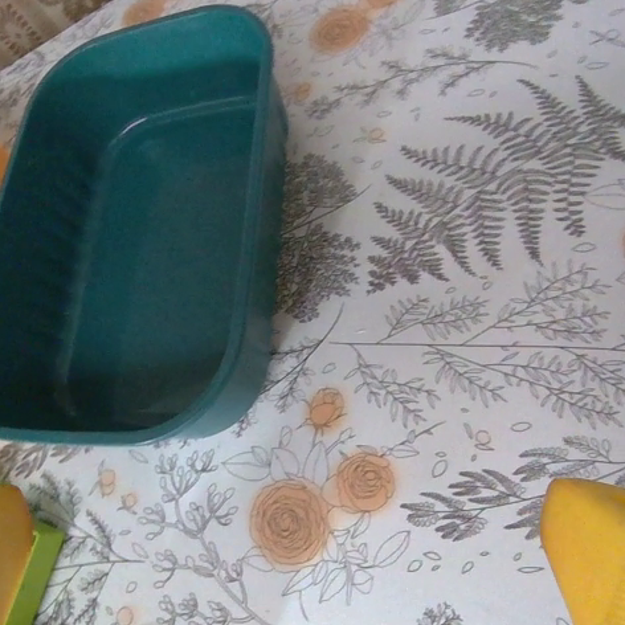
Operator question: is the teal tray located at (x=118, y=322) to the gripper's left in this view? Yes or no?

yes

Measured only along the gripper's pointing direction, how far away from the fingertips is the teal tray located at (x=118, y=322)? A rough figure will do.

approx. 21 centimetres

